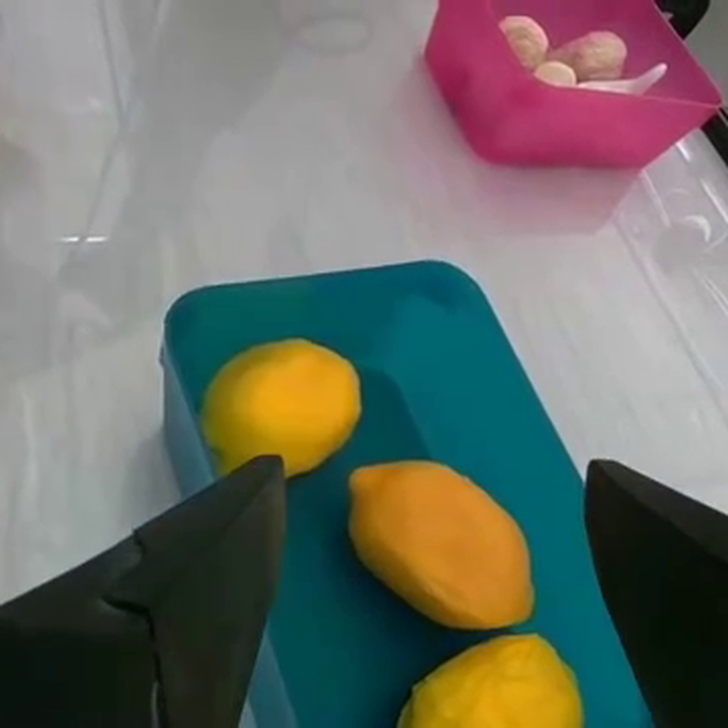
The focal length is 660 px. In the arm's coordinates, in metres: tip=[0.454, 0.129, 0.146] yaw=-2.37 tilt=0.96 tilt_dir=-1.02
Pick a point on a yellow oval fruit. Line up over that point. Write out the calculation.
Yellow oval fruit: pixel (504, 686)
Going straight down, the gripper lands at: (275, 640)
Gap right in the picture ≈ 0.067 m
Gap up in the picture ≈ -0.017 m
Picture right, in the arm's axes = (cos(yaw), sin(yaw)) = (cos(-2.37), sin(-2.37)) = (-0.717, -0.697)
Picture up, in the arm's axes = (-sin(yaw), cos(yaw)) = (0.697, -0.717)
Move = gap right × picture right + gap up × picture up = 0.067 × (-0.717, -0.697) + (-0.017) × (0.697, -0.717) = (-0.060, -0.035) m
Target = tip + move = (0.454, 0.129) + (-0.060, -0.035) = (0.394, 0.094) m
Distance to move = √((-0.060)² + (-0.035)²) = 0.069 m
Lined up before the move (within 0.02 m)? 0.069 ≥ 0.02, so no
